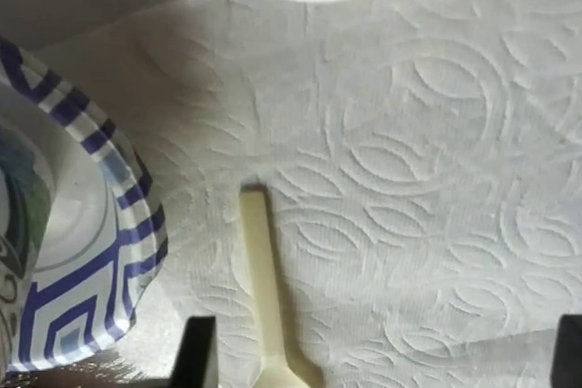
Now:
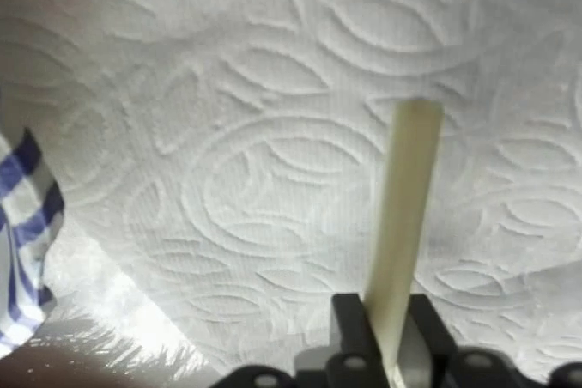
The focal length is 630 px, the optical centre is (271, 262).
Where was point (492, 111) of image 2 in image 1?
[446, 224]
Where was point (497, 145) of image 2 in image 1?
[449, 247]
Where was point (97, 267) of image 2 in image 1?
[154, 302]
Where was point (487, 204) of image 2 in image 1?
[441, 287]
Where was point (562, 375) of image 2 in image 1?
on the gripper
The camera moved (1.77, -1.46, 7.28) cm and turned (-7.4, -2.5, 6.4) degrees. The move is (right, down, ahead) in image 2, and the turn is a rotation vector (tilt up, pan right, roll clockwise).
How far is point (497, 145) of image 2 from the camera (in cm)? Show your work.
Same point in image 1: (449, 247)
Lens distortion: small
Without the rotation = (449, 247) rotated by (7.4, 2.5, -6.4) degrees = (474, 142)
Parallax in x = 474 − 497 = -23 px
Pixels from centre = 474 − 271 = 203 px
Depth = (focal length × move right − pixels from centre × move ahead) / parallax = (630 × 1.77 − 203 × 7.28) / (-23) = (1115.1 − 1477.84) / (-23) = -362.74 / (-23) = 15.8 cm
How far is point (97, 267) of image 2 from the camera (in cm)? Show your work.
Same point in image 1: (154, 302)
Lens distortion: small
Without the rotation = (154, 302) rotated by (7.4, 2.5, -6.4) degrees = (183, 232)
Parallax in x = 183 − 97 = 86 px
Pixels from centre = 183 − 271 = -88 px
Depth = (focal length × move right − pixels from centre × move ahead) / parallax = (630 × 1.77 − (-88) × 7.28) / 86 = (1115.1 − (-640.64)) / 86 = 1755.74 / 86 = 20.4 cm
